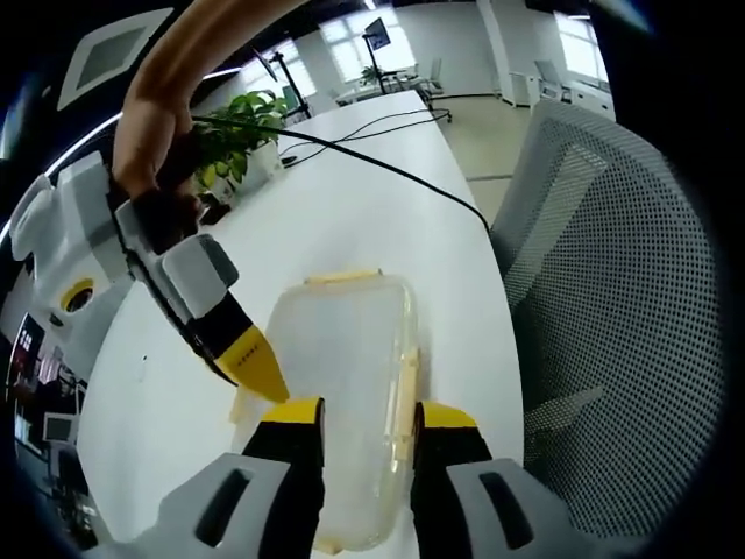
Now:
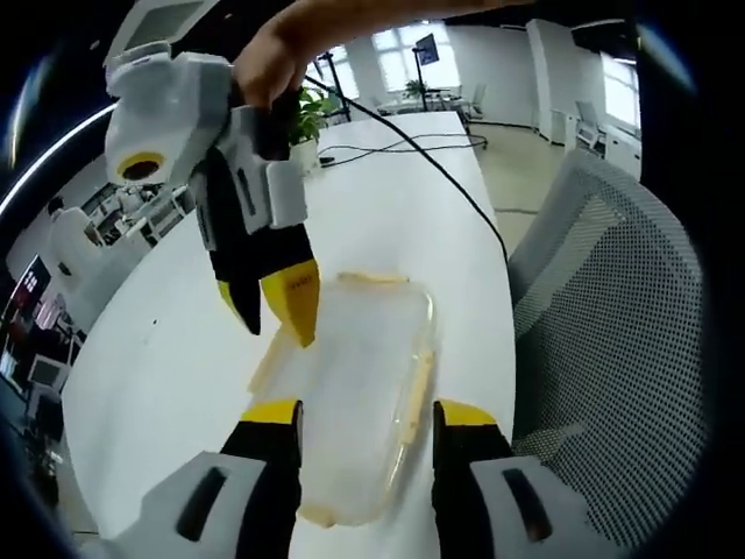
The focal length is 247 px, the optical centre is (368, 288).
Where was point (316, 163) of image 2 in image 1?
[278, 165]
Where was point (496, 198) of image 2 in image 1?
[468, 168]
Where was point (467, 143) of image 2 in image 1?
[430, 118]
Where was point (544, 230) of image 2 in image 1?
[521, 191]
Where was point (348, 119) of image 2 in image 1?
[308, 115]
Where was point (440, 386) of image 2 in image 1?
[435, 379]
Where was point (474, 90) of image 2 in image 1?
[430, 66]
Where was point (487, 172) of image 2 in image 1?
[454, 144]
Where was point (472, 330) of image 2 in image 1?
[459, 314]
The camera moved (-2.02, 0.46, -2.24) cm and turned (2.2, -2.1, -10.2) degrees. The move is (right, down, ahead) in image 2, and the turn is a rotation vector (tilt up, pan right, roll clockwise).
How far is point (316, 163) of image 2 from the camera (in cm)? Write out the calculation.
Match in image 1: (278, 165)
Lens distortion: too large to triangulate
Depth by eye ≈ 66.1 cm
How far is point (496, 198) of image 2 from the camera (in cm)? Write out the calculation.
Match in image 1: (468, 168)
Lens distortion: too large to triangulate
Depth by eye ≈ 187.1 cm
